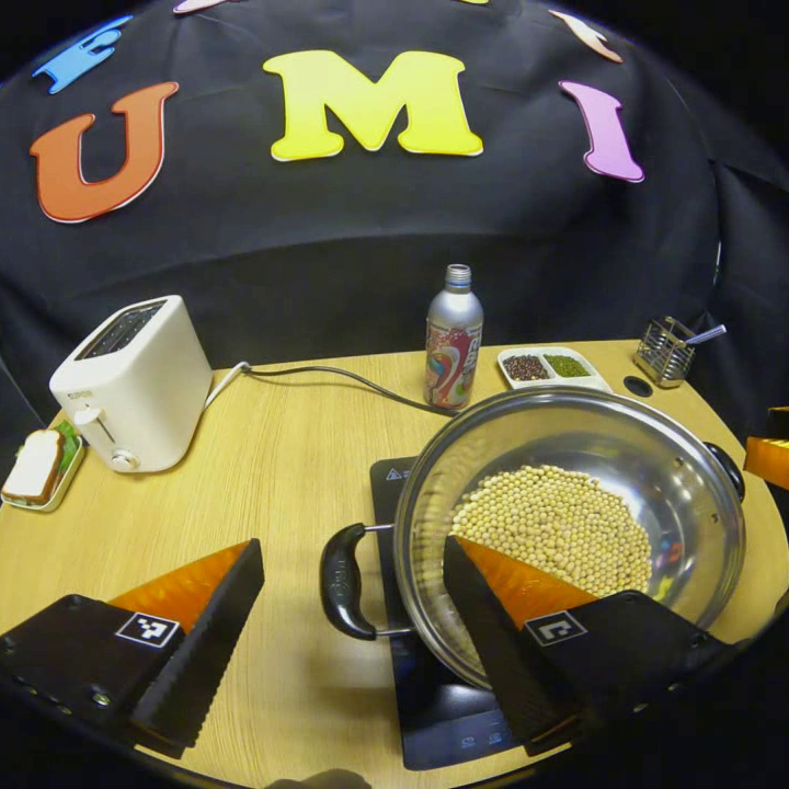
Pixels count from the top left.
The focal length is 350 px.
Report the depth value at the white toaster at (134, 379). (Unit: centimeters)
Estimated at 29 cm.

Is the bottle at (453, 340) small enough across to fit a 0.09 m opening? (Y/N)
Y.

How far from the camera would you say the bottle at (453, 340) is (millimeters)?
345 mm from the camera.

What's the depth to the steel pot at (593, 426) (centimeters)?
It's roughly 24 cm from the lens.

